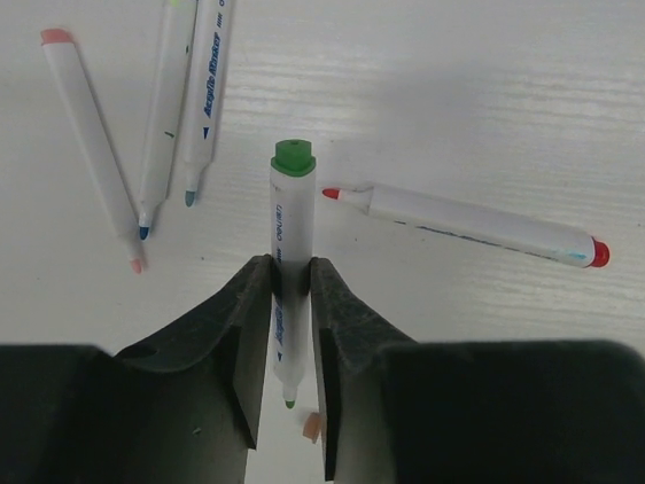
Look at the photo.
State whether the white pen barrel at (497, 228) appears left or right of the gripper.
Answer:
Right for the white pen barrel at (497, 228).
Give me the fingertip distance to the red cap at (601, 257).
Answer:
roughly 12.3 cm
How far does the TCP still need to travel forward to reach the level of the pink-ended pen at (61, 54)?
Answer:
9.2 cm forward.
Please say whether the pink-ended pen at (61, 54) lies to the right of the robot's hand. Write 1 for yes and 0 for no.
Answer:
0
